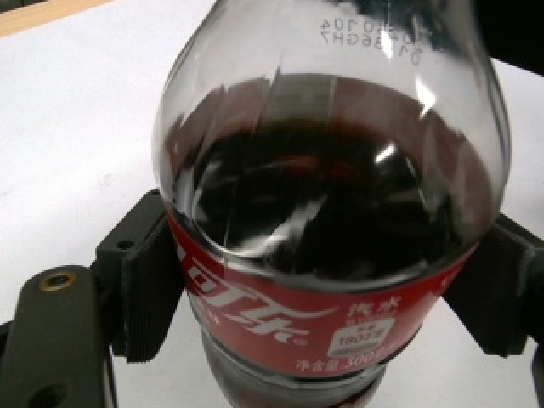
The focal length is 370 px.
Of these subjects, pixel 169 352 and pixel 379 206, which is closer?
pixel 379 206

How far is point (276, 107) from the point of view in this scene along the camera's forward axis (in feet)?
0.209

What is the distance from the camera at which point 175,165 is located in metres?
0.070

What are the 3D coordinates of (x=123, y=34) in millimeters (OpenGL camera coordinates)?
(-146, 167, -364)

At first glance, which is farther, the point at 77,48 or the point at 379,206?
the point at 77,48

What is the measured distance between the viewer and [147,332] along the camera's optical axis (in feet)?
0.255

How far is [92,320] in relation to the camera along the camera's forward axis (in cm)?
6.1

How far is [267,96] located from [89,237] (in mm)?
188

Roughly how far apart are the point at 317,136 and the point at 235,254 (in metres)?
0.024

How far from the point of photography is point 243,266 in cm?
6.1

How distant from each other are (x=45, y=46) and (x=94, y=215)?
0.706 feet

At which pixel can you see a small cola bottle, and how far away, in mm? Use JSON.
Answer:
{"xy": [327, 204], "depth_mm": 62}

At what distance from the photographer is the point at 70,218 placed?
0.731 ft

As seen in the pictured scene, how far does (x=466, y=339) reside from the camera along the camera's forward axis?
7.53 inches

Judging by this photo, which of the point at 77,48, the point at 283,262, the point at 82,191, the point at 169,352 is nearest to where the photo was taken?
the point at 283,262

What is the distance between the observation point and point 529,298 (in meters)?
0.075

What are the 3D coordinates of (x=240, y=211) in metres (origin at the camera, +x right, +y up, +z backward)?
(-0.005, -0.001, -0.063)

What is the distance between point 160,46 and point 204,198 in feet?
1.117
